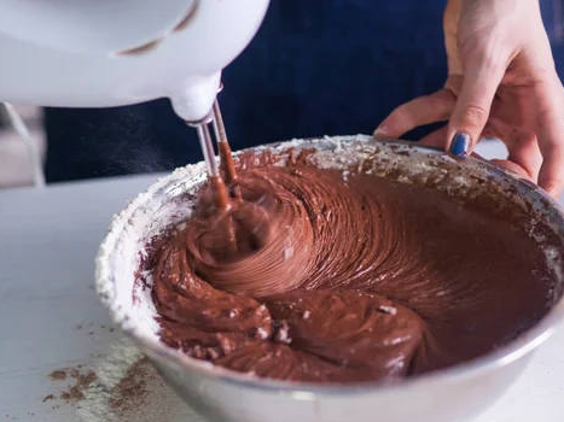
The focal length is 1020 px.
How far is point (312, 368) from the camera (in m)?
0.567
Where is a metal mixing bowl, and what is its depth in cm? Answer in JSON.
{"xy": [336, 404], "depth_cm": 50.4}
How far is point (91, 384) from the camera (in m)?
0.645
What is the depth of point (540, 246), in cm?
63.0
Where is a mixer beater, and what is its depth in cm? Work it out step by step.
Location: (226, 159)
Endpoints: (221, 85), (228, 209)
Size in pixels = √((228 − 221)² + (209 − 85)²) = 124 px
Physical size ≈ 7.8 cm
Depth = focal length × physical size ÷ size in pixels = 1020 × 7.8 ÷ 124 = 64.2 cm
